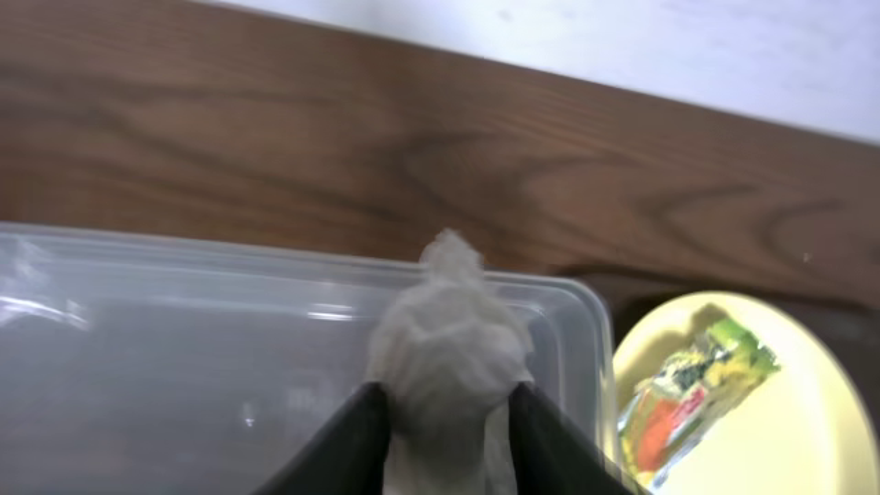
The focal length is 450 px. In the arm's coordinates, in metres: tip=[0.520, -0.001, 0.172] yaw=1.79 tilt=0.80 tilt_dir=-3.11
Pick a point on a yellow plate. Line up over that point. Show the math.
Yellow plate: pixel (789, 444)
Where the gripper would land: (438, 406)
Offset right in the picture ≈ 0.258 m
Offset up in the picture ≈ -0.027 m
Picture right, in the arm's axes = (cos(yaw), sin(yaw)) = (cos(1.79), sin(1.79)) = (-0.217, 0.976)
Picture up, in the arm's axes = (-sin(yaw), cos(yaw)) = (-0.976, -0.217)
Move = offset right * picture right + offset up * picture up = 0.258 * (-0.217, 0.976) + (-0.027) * (-0.976, -0.217) = (-0.030, 0.258) m
New position = tip + move = (0.520, -0.001) + (-0.030, 0.258) = (0.490, 0.257) m
Distance to move = sqrt((-0.030)^2 + 0.258^2) = 0.260 m
Lined up to begin with (within 0.02 m)? 0.260 >= 0.02, so no
